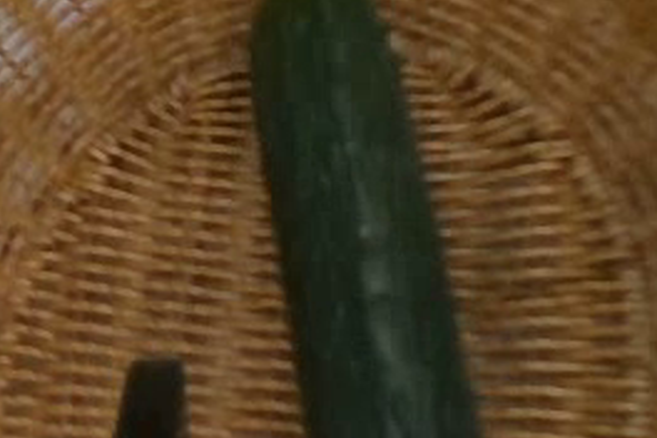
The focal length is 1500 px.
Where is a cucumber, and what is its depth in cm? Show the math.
Location: (384, 384)
Endpoints: (290, 314), (449, 285)
Size in the image = √((449 − 290)² + (314 − 285)²) = 162 px
Real size ≈ 3.7 cm
Distance = focal length × real size / size in the image = 1500 × 3.7 / 162 = 34.3 cm
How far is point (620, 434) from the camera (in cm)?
34.1
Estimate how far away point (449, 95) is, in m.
0.386
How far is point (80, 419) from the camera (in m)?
0.392
